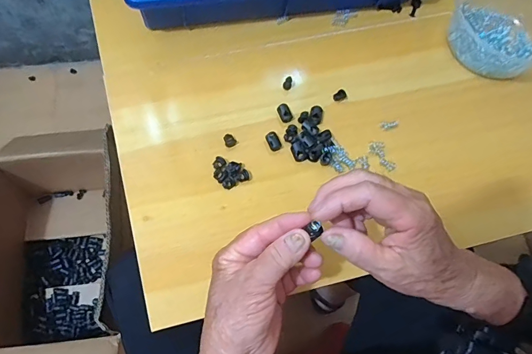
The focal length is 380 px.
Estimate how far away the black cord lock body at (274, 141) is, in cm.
42.8
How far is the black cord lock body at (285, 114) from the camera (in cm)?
43.7
